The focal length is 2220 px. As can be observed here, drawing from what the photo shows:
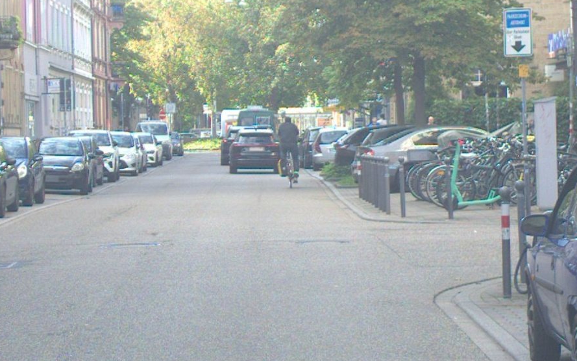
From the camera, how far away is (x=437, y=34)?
54.3m

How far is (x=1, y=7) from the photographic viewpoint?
68681 millimetres

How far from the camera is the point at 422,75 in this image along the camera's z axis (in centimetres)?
6210

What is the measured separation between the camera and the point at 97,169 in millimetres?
56390

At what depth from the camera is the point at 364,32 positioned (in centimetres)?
5876

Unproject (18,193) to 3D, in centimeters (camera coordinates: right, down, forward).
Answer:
(-485, 23, 3977)

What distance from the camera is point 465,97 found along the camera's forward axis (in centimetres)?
6594

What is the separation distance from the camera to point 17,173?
131 ft

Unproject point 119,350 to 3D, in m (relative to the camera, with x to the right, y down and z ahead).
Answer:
(-1.15, 1.16, 15.13)

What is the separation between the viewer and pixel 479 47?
179 ft

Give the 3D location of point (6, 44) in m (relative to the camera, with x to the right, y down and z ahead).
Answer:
(-8.76, -4.19, 68.68)

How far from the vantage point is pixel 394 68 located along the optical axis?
216 ft
